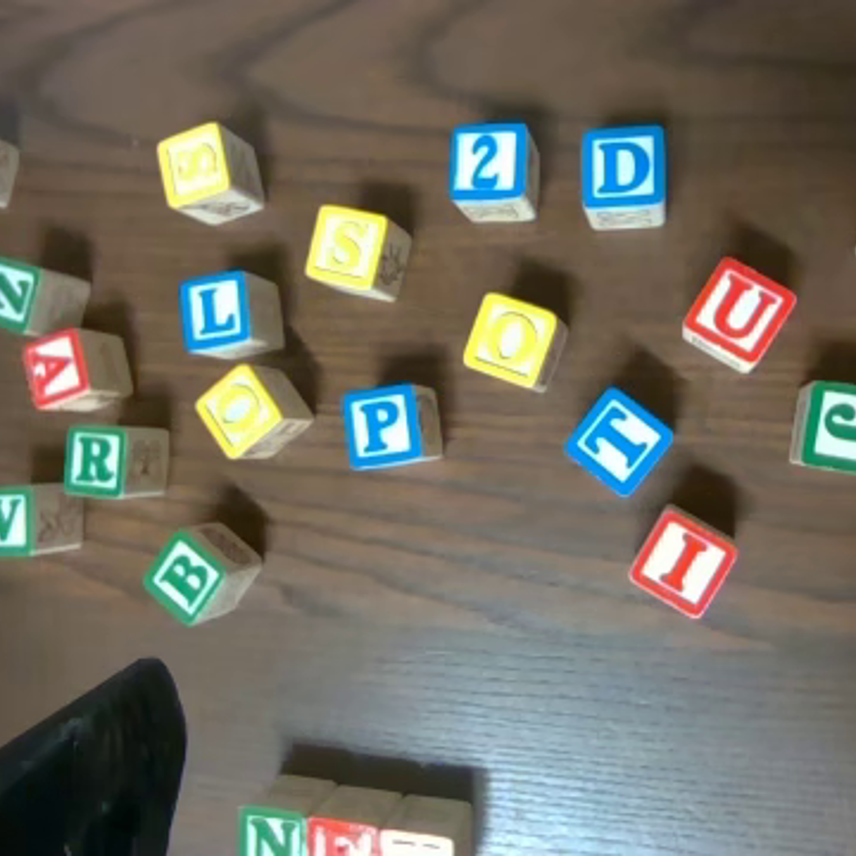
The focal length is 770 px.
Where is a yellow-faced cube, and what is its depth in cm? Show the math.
Location: (517, 336)
Edge pixels: (473, 327), (559, 356)
Span in pixels = √((559 - 473)² + (356 - 327)²) = 91 px
Physical span ≈ 3.4 cm
Distance from the camera = focal length × physical span / span in pixels = 770 × 3.4 / 91 = 28.8 cm
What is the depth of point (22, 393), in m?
0.373
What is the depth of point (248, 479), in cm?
34.6
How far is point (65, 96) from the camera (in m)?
0.373
